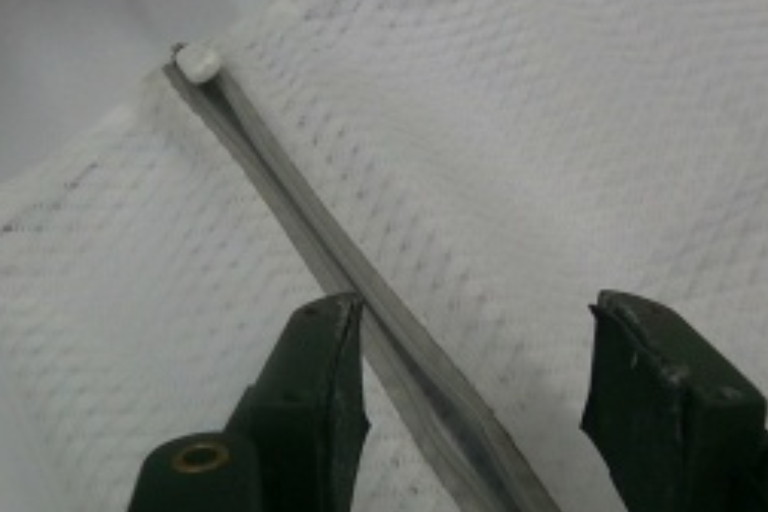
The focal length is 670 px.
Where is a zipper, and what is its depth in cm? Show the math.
Position in the image: (406, 370)
Edge pixels: (390, 397), (447, 357)
Span in the image = √((447 − 390)² + (397 − 357)²) = 70 px
True span ≈ 1.6 cm
Distance = focal length × true span / span in the image = 670 × 1.6 / 70 = 15.3 cm
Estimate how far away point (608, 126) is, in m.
0.177
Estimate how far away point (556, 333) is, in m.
0.152
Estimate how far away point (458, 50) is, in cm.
19.4
